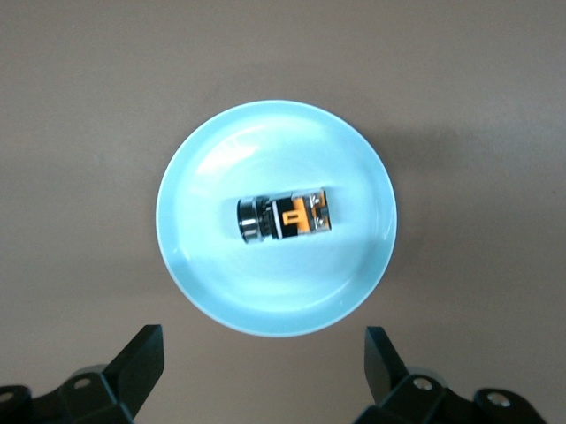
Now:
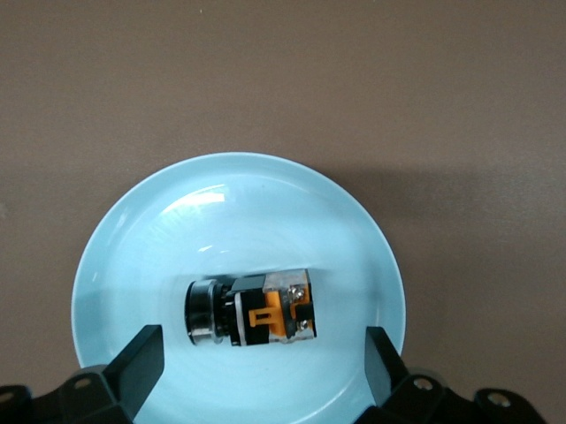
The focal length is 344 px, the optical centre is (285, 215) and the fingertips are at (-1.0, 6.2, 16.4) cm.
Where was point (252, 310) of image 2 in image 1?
[285, 212]
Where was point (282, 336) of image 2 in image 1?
[307, 230]
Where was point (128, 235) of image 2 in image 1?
[190, 170]
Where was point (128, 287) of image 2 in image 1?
[193, 209]
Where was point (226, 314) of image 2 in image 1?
[267, 217]
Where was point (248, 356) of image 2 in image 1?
[283, 247]
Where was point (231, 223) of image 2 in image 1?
[264, 156]
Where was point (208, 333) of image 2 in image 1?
[255, 233]
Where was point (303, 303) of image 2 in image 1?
[321, 206]
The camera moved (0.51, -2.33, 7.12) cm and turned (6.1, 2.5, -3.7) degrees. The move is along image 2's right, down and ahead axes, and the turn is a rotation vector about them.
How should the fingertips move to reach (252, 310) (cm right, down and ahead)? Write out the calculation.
Same point in image 1: (285, 212)
Lens distortion: small
With the camera's turn undone = (285, 212) rotated by (-6.1, -2.5, 3.7) degrees = (269, 248)
Disparity in y = 248 - 310 = -62 px
Pixels from centre = 248 - 215 = 33 px
Depth = (focal length * move down - pixels from centre * move ahead) / disparity = (344 * (-2.33) - 33 * 7.12) / (-62) = (-801.52 - 234.96) / (-62) = -1036.48 / (-62) = 16.7 cm
Right of the camera = (x - centre x) * depth / focal length = (252 - 285) * 16.7 / 344 = -1.6 cm
Down from the camera = (y - centre y) * depth / focal length = (310 - 215) * 16.7 / 344 = 4.6 cm
From the fingertips = (right, down, depth) - fingertips = (-1.6, 4.6, 16.7) - (-1.0, 6.2, 16.4) = (-0.6, -1.6, 0.3) cm
Between the fingers? maybe
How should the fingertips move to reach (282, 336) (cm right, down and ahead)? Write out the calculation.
Same point in image 1: (307, 230)
Lens distortion: small
With the camera's turn undone = (307, 230) rotated by (-6.1, -2.5, 3.7) degrees = (290, 268)
Disparity in y = 268 - 336 = -68 px
Pixels from centre = 268 - 215 = 53 px
Depth = (focal length * move down - pixels from centre * move ahead) / disparity = (344 * (-2.33) - 53 * 7.12) / (-68) = (-801.52 - 377.36) / (-68) = -1178.88 / (-68) = 17.3 cm
Right of the camera = (x - centre x) * depth / focal length = (282 - 285) * 17.3 / 344 = -0.2 cm
Down from the camera = (y - centre y) * depth / focal length = (336 - 215) * 17.3 / 344 = 6.1 cm
From the fingertips = (right, down, depth) - fingertips = (-0.2, 6.1, 17.3) - (-1.0, 6.2, 16.4) = (0.8, -0.1, 0.9) cm
Between the fingers? maybe
